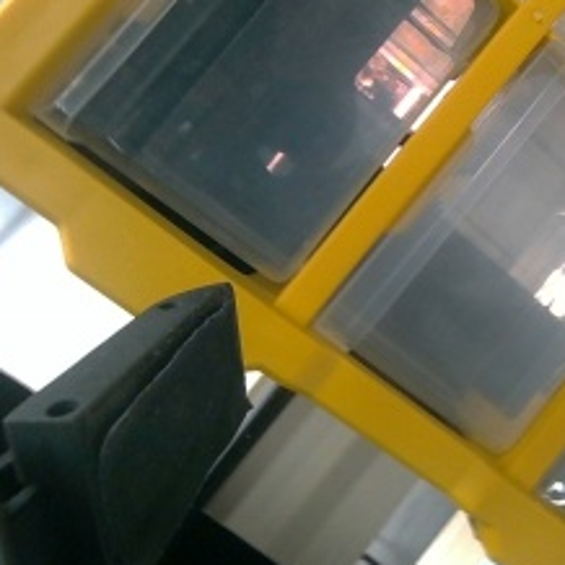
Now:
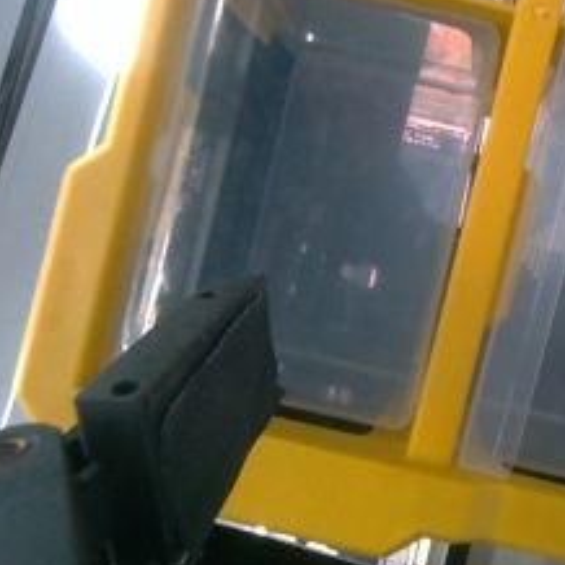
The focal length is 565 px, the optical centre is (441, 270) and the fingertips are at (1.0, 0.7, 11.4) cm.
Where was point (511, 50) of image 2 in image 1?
[500, 35]
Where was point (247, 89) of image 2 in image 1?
out of view
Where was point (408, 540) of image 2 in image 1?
[247, 367]
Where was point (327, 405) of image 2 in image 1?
[220, 239]
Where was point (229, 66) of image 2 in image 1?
out of view
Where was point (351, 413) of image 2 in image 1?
[240, 253]
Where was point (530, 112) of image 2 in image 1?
[486, 95]
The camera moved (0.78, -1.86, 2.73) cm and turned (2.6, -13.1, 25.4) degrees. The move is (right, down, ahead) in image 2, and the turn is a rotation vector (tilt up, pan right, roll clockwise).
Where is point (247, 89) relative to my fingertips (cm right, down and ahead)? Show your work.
Same point in image 1: out of view, so can't triangulate
Depth ~ 15.5 cm
Right of the camera = (x - centre x) * depth / focal length = (247 - 441) * 15.5 / 565 = -5.3 cm
Down from the camera = (y - centre y) * depth / focal length = (89 - 270) * 15.5 / 565 = -5.0 cm
Offset = (right, down, depth) - fingertips = (-5.3, -5.0, 15.5) - (1.0, 0.7, 11.4) = (-6.3, -5.7, 4.1) cm
Would the fingertips close on that exact spot? no
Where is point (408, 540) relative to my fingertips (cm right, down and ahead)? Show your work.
Same point in image 1: (247, 367)
Lens distortion: small
Corrected for the turn = (247, 367) rotated by (-2.6, 13.1, -25.4) degrees = (441, 433)
Disparity in y = 433 - 540 = -107 px
Pixels from centre = 433 - 270 = 163 px
Depth = (focal length * move down - pixels from centre * move ahead) / disparity = (565 * (-1.86) - 163 * 2.73) / (-107) = (-1050.9 - 444.99) / (-107) = -1495.89 / (-107) = 14.0 cm
Right of the camera = (x - centre x) * depth / focal length = (408 - 441) * 14.0 / 565 = -0.8 cm
Down from the camera = (y - centre y) * depth / focal length = (540 - 270) * 14.0 / 565 = 6.7 cm
Offset = (right, down, depth) - fingertips = (-0.8, 6.7, 14.0) - (1.0, 0.7, 11.4) = (-1.8, 6.0, 2.6) cm
Would the fingertips close on that exact spot? no
